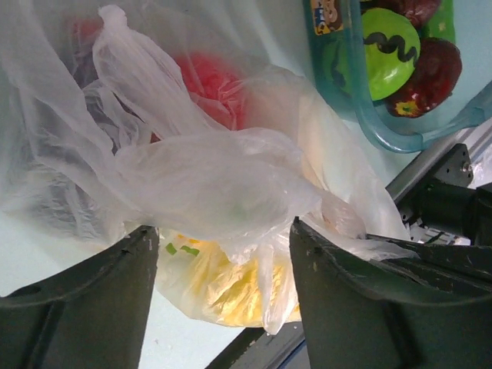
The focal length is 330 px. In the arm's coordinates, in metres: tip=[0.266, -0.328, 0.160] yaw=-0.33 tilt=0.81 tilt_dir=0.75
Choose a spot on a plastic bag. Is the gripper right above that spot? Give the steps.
Plastic bag: pixel (218, 184)
Where the gripper would land: (222, 226)
Error right in the image ≈ -0.001 m
Error up in the image ≈ 0.019 m
Image right, in the arm's axes = (cos(yaw), sin(yaw)) = (cos(-0.33), sin(-0.33)) = (0.946, -0.324)
Image up, in the arm's axes = (-sin(yaw), cos(yaw)) = (0.324, 0.946)
Move = error right × image right + error up × image up = -0.001 × (0.946, -0.324) + 0.019 × (0.324, 0.946) = (0.005, 0.018) m
New position = tip + move = (0.266, -0.328) + (0.005, 0.018) = (0.271, -0.310) m
Distance to move = √(0.005² + 0.018²) = 0.019 m
Lined up (within 0.02 m)? 0.019 < 0.02, so yes
